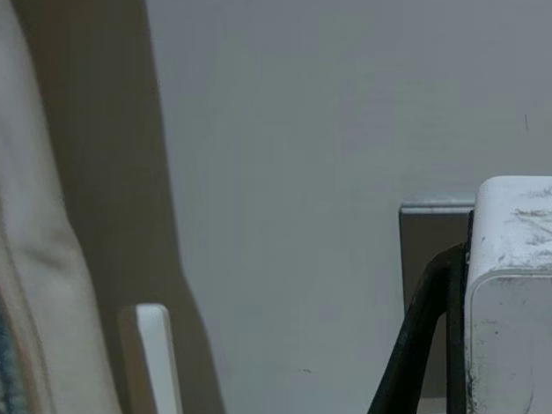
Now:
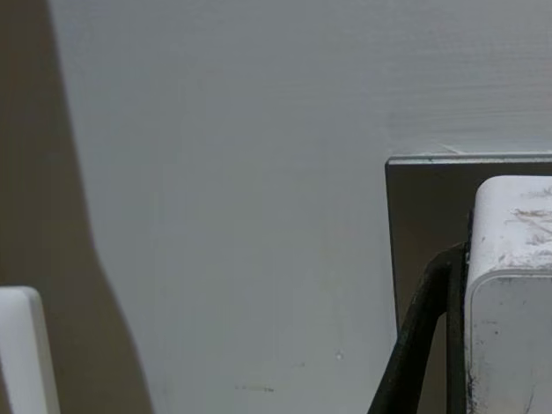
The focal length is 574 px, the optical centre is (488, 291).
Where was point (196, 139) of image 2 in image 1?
[258, 188]
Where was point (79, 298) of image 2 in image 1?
[167, 300]
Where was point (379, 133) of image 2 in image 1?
[394, 185]
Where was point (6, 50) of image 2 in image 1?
[123, 125]
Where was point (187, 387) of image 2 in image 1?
[245, 367]
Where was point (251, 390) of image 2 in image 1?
[294, 370]
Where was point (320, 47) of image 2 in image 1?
[351, 125]
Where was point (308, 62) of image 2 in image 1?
[342, 136]
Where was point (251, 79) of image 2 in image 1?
[300, 147]
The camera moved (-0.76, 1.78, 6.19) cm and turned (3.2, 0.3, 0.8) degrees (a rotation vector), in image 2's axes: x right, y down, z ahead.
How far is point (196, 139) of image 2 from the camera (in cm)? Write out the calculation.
Same point in image 1: (258, 188)
Lens distortion: small
Corrected for the turn = (258, 188) rotated by (-3.2, -0.3, -0.8) degrees = (255, 224)
Disparity in y = 224 - 139 = 85 px
Pixels from centre = 224 - 291 = -67 px
Depth = (focal length * move down - pixels from centre * move ahead) / disparity = (574 * 1.78 - (-67) * 6.19) / 85 = (1021.72 - (-414.73)) / 85 = 1436.45 / 85 = 16.9 cm
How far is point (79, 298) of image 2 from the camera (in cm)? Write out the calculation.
Same point in image 1: (167, 300)
Lens distortion: small
Corrected for the turn = (167, 300) rotated by (-3.2, -0.3, -0.8) degrees = (163, 337)
Disparity in x = 163 - 79 = 84 px
Pixels from centre = 163 - 488 = -325 px
Depth = (focal length * move right - pixels from centre * move ahead) / disparity = (574 * (-0.76) - (-325) * 6.19) / 84 = (-436.24 - (-2011.75)) / 84 = 1575.51 / 84 = 18.8 cm
